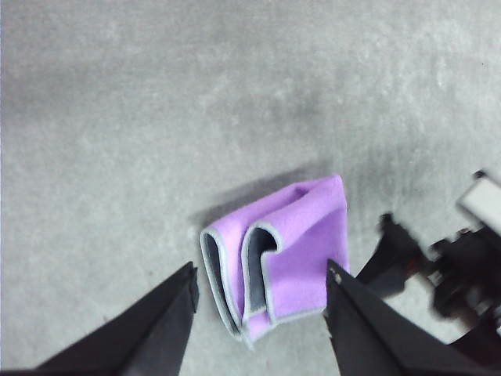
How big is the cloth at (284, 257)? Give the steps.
True size ≈ 13.6 cm
Edge pixels: (213, 291), (346, 228)
Size in the image = √((346 − 213)² + (291 − 228)²) = 147 px
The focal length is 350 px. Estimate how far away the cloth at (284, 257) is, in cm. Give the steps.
Distance from the camera = focal length × true size ÷ size in the image = 350 × 13.6 ÷ 147 = 32.4 cm
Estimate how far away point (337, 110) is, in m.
0.36
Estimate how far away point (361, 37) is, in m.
0.38
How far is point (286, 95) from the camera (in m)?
0.33
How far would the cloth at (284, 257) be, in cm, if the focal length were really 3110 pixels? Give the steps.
Distance from the camera = focal length × true size ÷ size in the image = 3110 × 13.6 ÷ 147 = 287.7 cm
